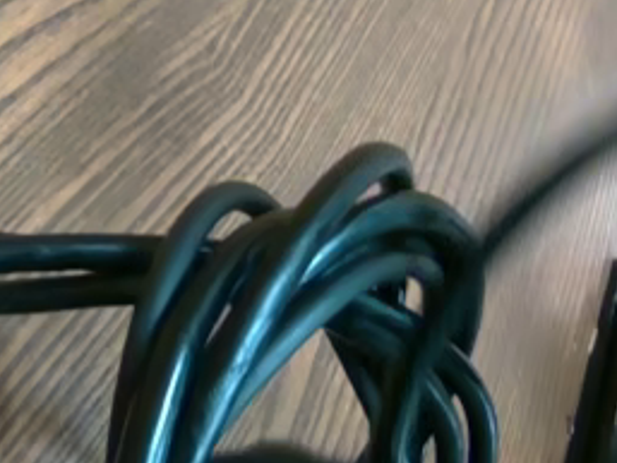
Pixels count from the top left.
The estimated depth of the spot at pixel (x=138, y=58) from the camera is 0.21 meters.
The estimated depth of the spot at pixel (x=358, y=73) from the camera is 0.31 meters.
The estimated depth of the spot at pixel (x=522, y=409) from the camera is 0.40 meters.
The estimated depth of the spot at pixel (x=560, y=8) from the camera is 0.53 meters.
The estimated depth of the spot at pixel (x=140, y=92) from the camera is 0.21 meters.
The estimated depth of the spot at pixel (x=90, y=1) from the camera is 0.20 meters.
